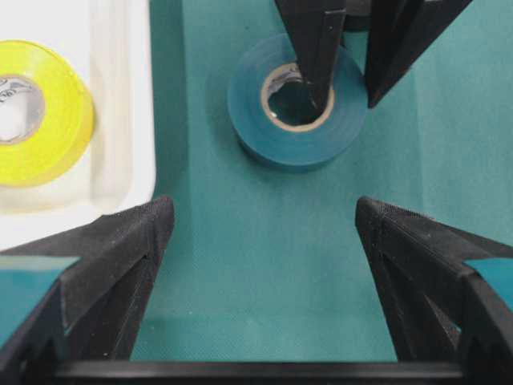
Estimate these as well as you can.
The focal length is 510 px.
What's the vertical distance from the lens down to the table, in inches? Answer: 10.4 inches
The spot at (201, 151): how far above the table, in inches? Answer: 0.0 inches
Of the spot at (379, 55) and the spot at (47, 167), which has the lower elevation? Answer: The spot at (47, 167)
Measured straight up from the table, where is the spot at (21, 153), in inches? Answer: 0.7 inches
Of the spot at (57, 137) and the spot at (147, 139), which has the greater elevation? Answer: The spot at (147, 139)
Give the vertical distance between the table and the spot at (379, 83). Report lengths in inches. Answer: 2.0 inches
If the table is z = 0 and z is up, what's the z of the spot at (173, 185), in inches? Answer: 0.0 inches
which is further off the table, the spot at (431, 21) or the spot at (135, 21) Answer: The spot at (431, 21)
